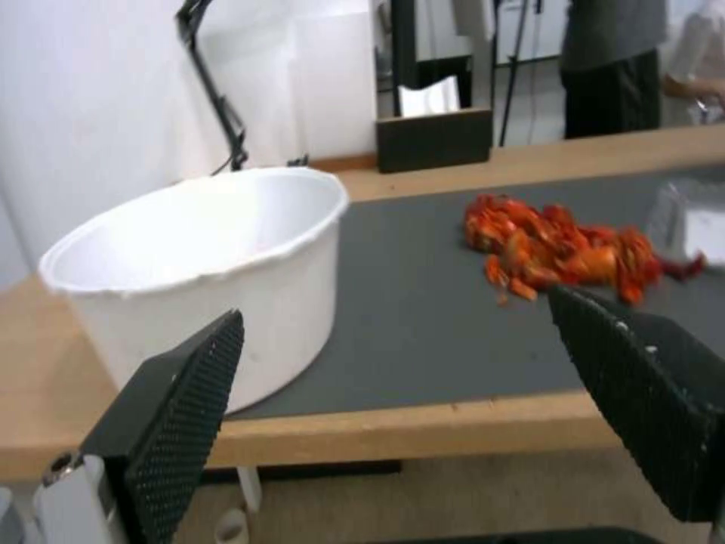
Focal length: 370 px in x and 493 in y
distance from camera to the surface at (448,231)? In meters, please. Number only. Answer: 0.473
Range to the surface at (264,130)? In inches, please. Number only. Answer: 32.1
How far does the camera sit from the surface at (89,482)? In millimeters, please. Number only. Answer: 62
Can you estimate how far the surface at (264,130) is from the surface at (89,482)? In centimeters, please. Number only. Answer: 82.0
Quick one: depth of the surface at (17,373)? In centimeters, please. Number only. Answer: 32.9
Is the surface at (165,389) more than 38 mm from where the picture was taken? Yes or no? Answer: yes
